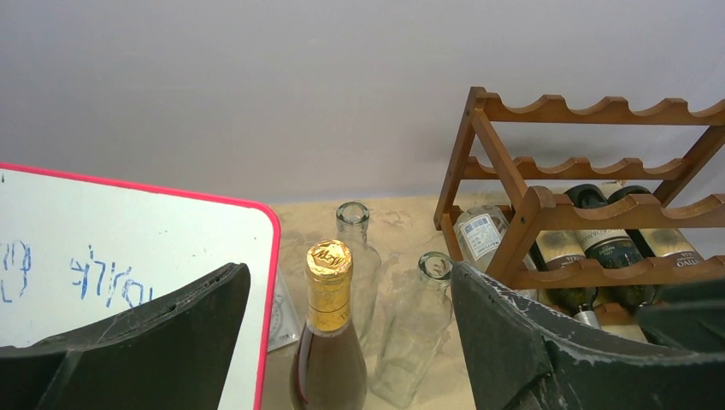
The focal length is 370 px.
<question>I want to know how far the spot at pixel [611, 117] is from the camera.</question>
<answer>52.9 cm, roughly.</answer>
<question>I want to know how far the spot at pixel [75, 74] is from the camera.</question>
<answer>47.9 cm, roughly.</answer>
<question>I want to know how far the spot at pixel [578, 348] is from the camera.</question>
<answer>6.4 cm, roughly.</answer>
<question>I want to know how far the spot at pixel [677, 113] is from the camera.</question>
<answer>53.1 cm, roughly.</answer>
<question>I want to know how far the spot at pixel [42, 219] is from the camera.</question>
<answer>34.6 cm, roughly.</answer>
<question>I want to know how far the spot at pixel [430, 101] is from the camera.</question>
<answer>59.2 cm, roughly.</answer>
